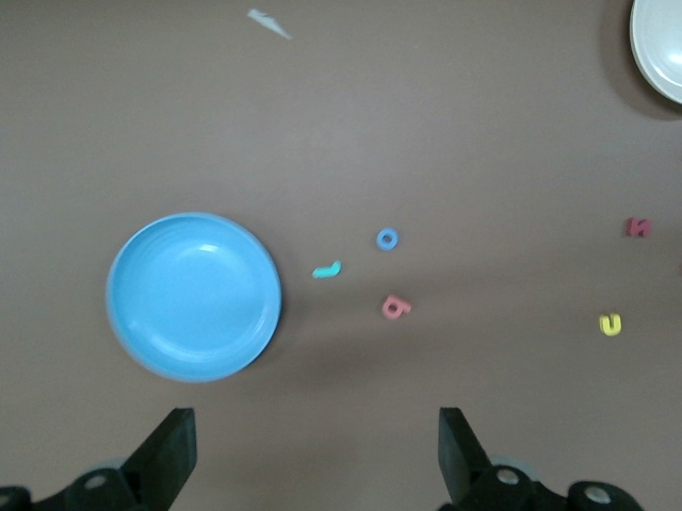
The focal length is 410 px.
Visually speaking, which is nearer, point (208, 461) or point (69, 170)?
point (69, 170)

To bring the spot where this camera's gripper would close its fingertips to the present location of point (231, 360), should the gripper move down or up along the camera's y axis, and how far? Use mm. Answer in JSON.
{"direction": "down", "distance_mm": 58}

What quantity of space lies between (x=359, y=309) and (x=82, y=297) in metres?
0.34

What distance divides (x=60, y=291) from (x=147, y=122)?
0.749 feet

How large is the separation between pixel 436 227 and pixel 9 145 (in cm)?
50.9

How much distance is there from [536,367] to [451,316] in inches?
5.22

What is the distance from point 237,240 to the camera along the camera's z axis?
48.2 centimetres

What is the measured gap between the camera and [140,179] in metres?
0.48

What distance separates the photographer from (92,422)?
51.2cm

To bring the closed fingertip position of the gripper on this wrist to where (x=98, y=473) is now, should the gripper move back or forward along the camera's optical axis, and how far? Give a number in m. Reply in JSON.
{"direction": "back", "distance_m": 0.059}

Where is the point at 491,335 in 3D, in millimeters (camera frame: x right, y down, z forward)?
(186, 96, 521)

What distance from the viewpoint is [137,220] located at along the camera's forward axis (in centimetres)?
48.9

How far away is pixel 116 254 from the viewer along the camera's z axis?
49.2 cm

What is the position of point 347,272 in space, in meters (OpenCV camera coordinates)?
(0.004, 0.014, 0.505)

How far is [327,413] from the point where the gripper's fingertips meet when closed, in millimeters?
382

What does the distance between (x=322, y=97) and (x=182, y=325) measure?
319 mm

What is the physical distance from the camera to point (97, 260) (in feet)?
1.61

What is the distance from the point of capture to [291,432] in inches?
20.59

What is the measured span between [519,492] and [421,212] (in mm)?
422

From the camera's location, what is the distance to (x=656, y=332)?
530mm

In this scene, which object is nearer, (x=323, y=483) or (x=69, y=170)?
(x=69, y=170)

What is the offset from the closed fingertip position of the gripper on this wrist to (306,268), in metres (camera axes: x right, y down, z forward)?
(-0.036, -0.052, 0.338)

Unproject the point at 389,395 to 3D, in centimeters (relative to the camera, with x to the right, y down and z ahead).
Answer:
(5.7, 17.2, 52.3)

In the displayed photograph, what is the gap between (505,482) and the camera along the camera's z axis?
0.331 ft
